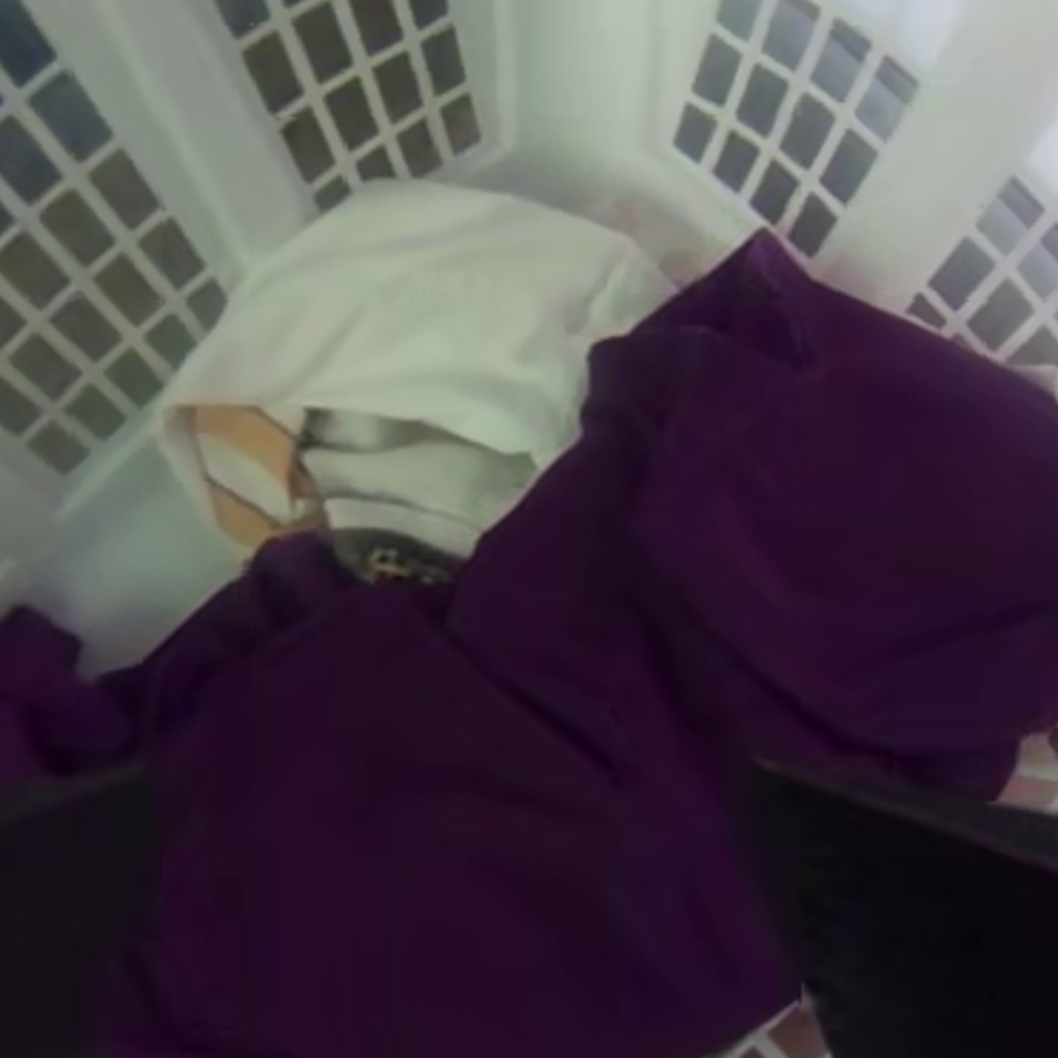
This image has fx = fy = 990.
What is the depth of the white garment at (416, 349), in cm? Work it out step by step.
True span ≈ 18.1 cm
Edges: (233, 549), (550, 205)
Span in pixels = sqrt((550 - 233)^2 + (549 - 205)^2) = 468 px
Depth = focal length * true span / span in pixels = 990 * 18.1 / 468 = 38.3 cm
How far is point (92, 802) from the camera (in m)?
0.09
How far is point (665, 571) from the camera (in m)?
0.29
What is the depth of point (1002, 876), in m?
0.06
